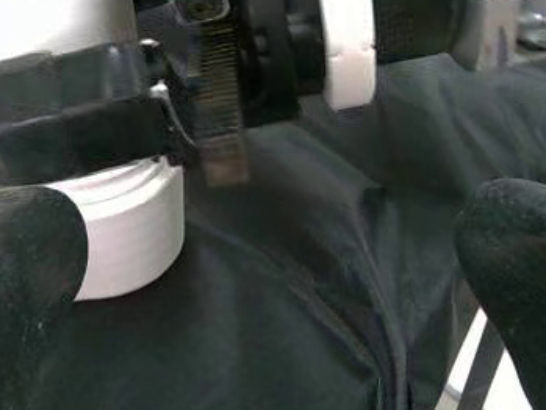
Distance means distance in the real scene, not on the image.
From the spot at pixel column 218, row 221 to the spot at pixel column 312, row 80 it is 4.0 in.
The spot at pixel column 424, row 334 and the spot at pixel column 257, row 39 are 4.5 in apart.
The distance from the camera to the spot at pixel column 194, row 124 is 5.0 in.
